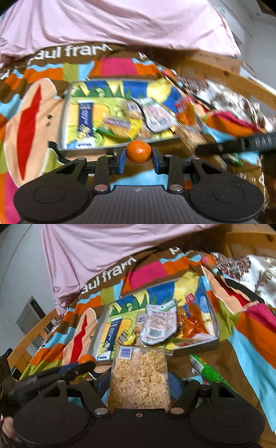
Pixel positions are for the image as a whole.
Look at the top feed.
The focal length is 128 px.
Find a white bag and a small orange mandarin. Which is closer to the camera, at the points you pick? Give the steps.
White bag: at (155, 114), depth ≈ 35.1 cm
Small orange mandarin: at (139, 151), depth ≈ 13.2 cm
Comparison: 13.2 < 35.1
Closer: small orange mandarin
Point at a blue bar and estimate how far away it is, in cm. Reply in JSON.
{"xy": [85, 119], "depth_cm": 29.7}
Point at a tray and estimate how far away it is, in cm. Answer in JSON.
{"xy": [62, 120], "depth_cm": 26.4}
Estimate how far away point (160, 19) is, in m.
0.488
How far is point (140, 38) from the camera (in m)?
0.541
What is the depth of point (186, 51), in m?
0.635
